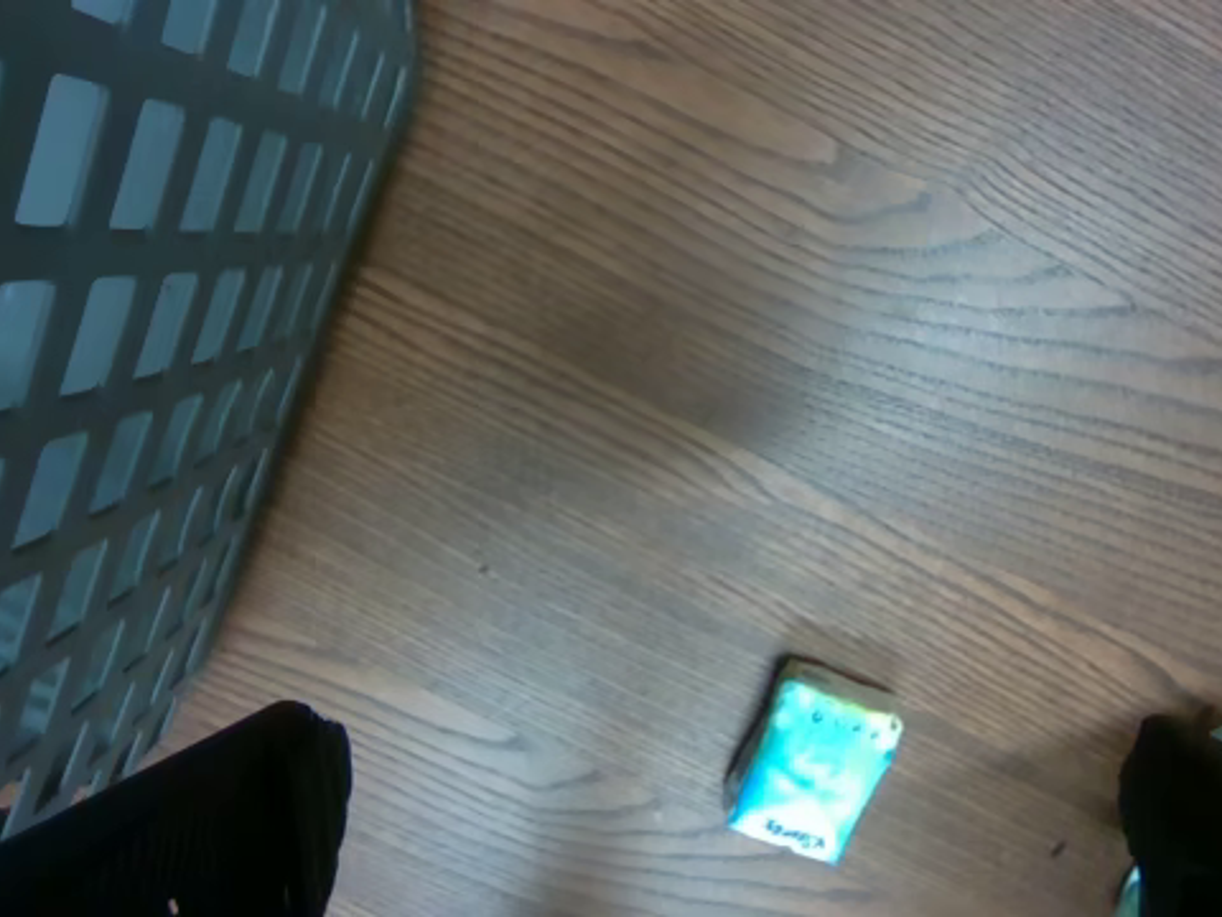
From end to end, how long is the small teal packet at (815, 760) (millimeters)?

77 millimeters

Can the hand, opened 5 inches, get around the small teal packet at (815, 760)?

yes

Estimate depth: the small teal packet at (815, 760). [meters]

0.338 meters

